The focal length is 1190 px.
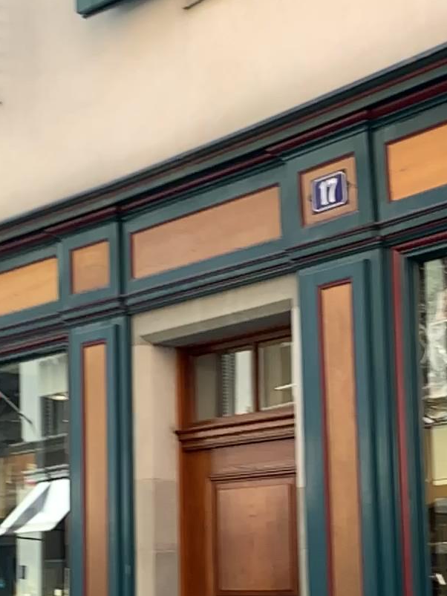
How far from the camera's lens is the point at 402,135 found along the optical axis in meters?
4.99

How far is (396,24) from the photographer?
5.07 metres

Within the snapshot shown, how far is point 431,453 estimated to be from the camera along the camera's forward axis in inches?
194

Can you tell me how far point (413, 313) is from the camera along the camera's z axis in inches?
197

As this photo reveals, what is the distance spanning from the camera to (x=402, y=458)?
4.89m

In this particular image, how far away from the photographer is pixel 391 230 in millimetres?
5007

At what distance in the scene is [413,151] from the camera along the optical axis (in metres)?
4.95
